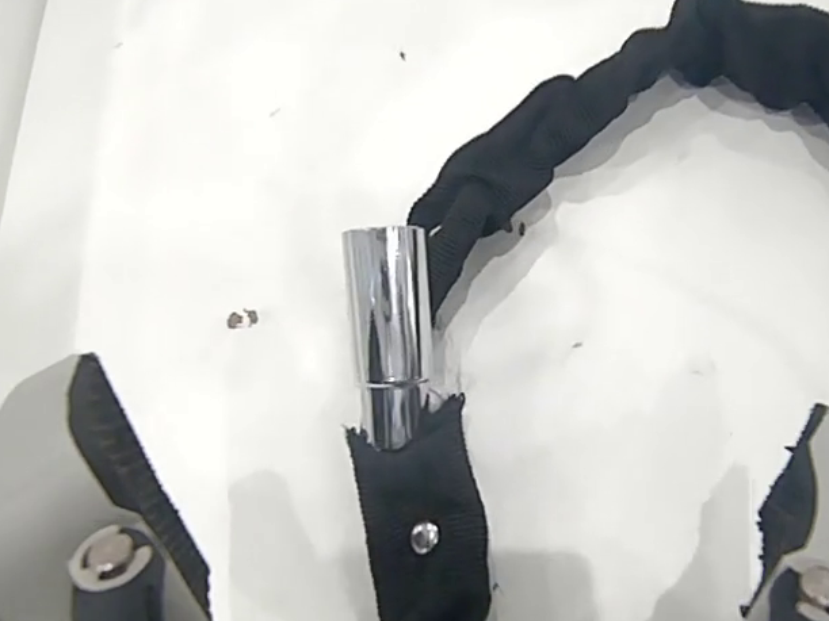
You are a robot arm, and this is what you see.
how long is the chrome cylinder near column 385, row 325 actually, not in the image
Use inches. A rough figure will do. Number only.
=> 2
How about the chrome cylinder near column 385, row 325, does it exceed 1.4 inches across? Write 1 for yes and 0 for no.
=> 0
